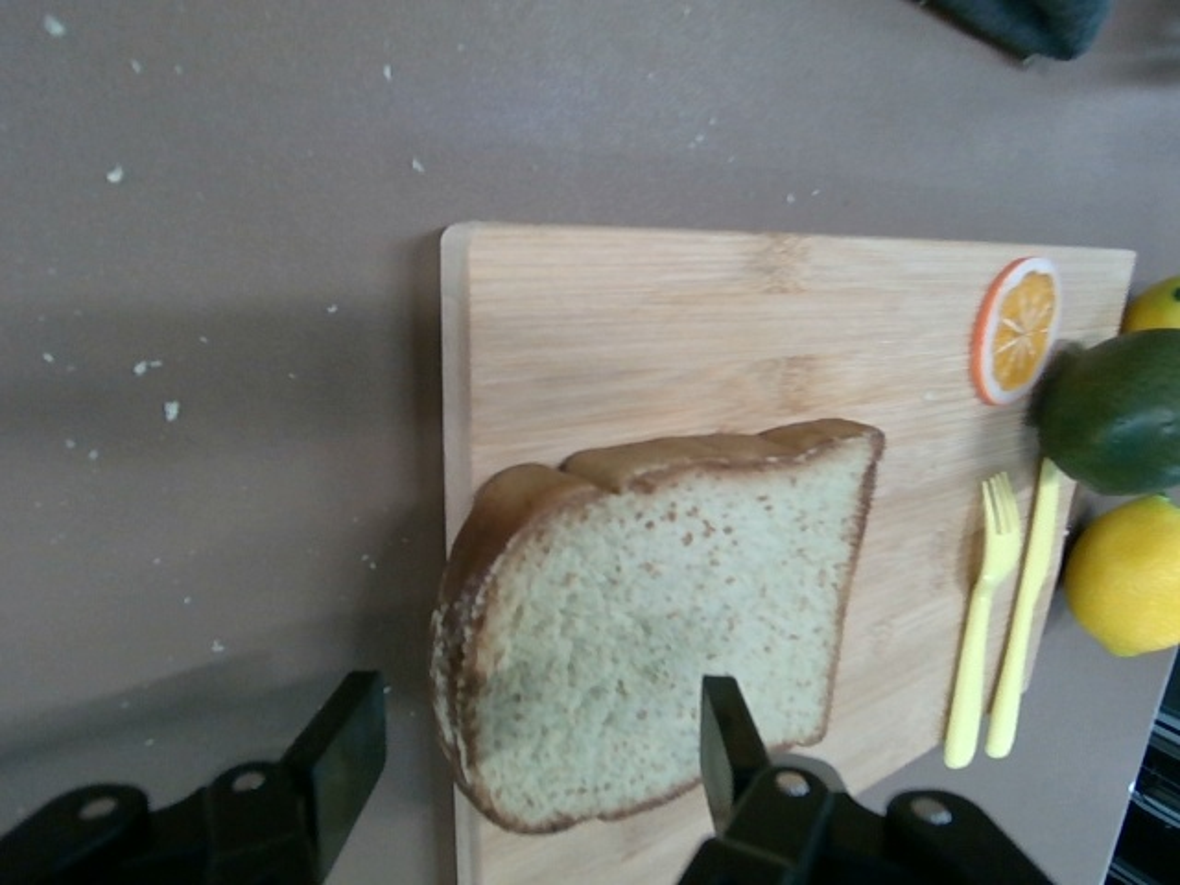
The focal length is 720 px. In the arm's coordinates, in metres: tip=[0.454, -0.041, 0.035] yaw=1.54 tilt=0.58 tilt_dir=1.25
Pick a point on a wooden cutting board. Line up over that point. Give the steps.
Wooden cutting board: at (738, 332)
Going straight down, the gripper lands at: (525, 681)
Gap right in the picture ≈ 0.079 m
Gap up in the picture ≈ 0.077 m
Picture right, in the arm's axes = (cos(yaw), sin(yaw)) = (cos(1.54), sin(1.54)) = (0.031, 1.000)
Picture up, in the arm's axes = (-sin(yaw), cos(yaw)) = (-1.000, 0.031)
Move = gap right × picture right + gap up × picture up = 0.079 × (0.031, 1.000) + 0.077 × (-1.000, 0.031) = (-0.075, 0.081) m
Target = tip + move = (0.454, -0.041) + (-0.075, 0.081) = (0.379, 0.040) m
Distance to move = √((-0.075)² + 0.081²) = 0.110 m
Lined up to begin with (within 0.02 m)? 0.110 ≥ 0.02, so no
